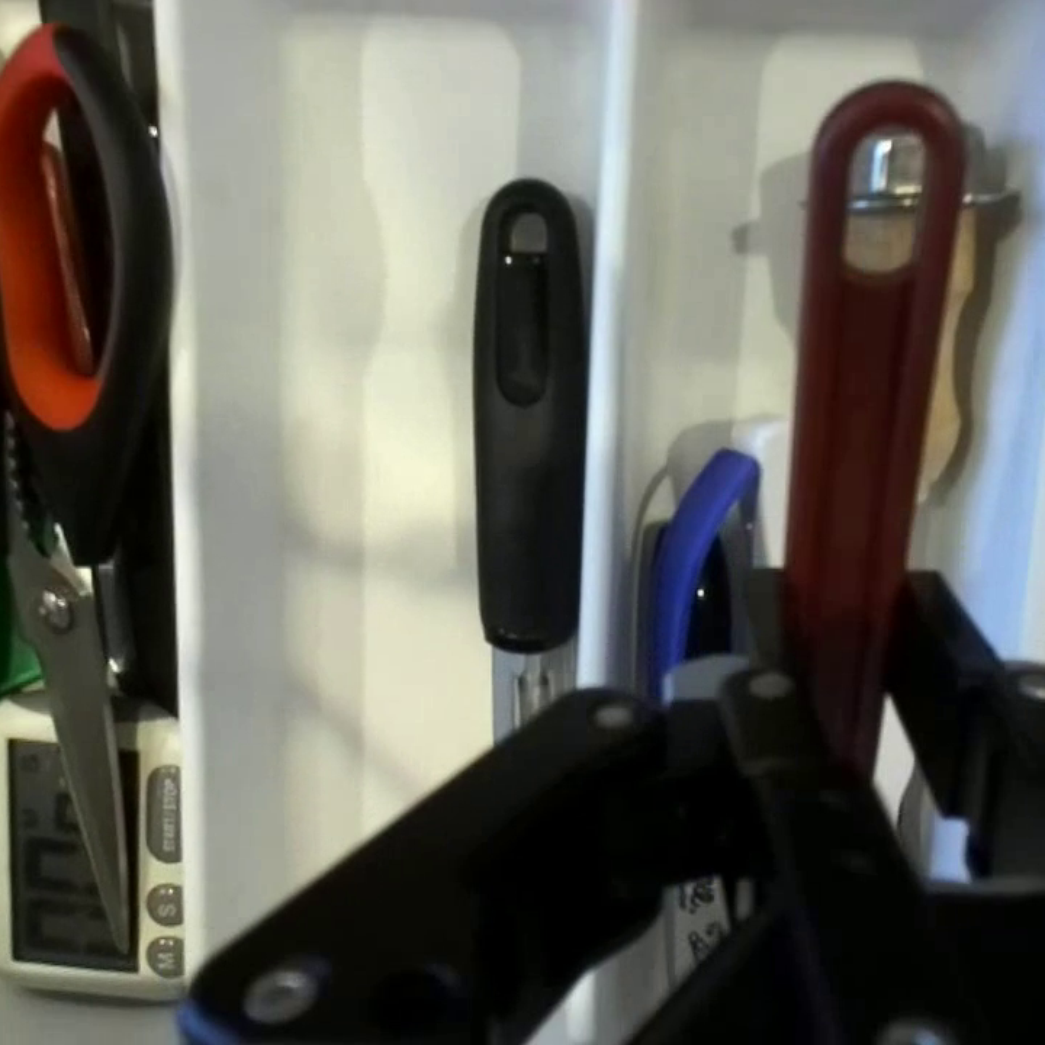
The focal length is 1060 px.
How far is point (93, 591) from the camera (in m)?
0.25
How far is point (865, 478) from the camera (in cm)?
15.1
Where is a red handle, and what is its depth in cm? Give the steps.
Pixel: (858, 465)
Endpoints: (794, 417), (926, 427)
Span in pixels = sqrt((926 - 794)^2 + (427 - 417)^2) = 132 px
Real span ≈ 1.8 cm
Distance from the camera = focal length * real span / span in pixels = 1060 * 1.8 / 132 = 14.5 cm
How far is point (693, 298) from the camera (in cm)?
26.0
